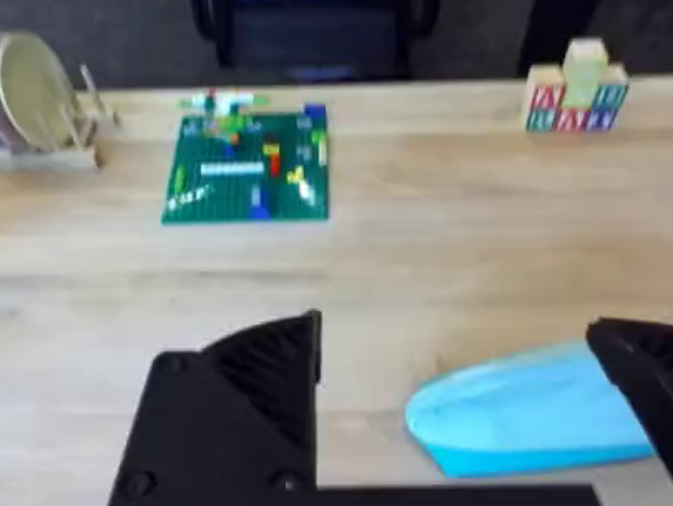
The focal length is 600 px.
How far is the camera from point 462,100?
69.3 cm

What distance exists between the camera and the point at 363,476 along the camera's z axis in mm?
427

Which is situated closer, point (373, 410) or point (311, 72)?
point (373, 410)

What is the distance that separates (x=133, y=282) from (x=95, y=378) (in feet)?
0.32

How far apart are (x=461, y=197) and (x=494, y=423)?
264 millimetres

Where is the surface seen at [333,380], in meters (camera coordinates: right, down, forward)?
(-0.003, 0.100, 0.474)

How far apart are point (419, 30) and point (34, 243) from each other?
1278 mm

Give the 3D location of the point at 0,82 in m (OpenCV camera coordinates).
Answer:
(-0.318, -0.161, 0.570)

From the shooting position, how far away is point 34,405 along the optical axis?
467mm

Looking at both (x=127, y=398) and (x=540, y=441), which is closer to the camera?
(x=540, y=441)

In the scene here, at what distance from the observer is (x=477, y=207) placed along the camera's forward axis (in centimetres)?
58.8

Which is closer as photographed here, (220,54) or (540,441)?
(540,441)

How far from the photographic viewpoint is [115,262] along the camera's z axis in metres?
0.56

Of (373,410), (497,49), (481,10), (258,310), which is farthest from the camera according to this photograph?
(481,10)

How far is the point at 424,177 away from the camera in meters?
0.61

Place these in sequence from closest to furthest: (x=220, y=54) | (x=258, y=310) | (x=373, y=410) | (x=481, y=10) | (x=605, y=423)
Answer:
(x=605, y=423), (x=373, y=410), (x=258, y=310), (x=220, y=54), (x=481, y=10)

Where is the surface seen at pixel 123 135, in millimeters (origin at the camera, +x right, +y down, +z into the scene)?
(-236, -130, 671)

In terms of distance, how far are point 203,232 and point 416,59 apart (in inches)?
73.09

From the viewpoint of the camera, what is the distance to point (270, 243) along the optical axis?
0.56m

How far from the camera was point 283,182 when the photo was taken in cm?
61.0

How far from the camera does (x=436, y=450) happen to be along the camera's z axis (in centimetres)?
41.8

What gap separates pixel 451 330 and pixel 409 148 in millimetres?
225

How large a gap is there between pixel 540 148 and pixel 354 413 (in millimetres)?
354
